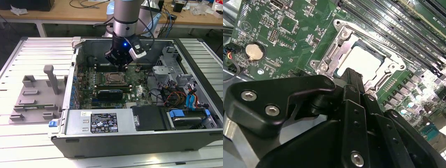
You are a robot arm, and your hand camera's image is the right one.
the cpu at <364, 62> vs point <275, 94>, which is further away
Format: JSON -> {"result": "cpu at <364, 62>"}
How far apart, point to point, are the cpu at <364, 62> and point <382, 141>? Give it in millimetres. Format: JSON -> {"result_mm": 127}
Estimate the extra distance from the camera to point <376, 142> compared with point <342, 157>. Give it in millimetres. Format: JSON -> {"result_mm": 25}
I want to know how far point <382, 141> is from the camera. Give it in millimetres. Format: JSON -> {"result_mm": 83}
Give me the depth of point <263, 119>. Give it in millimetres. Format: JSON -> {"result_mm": 66}
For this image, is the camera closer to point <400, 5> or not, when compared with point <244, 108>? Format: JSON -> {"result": false}
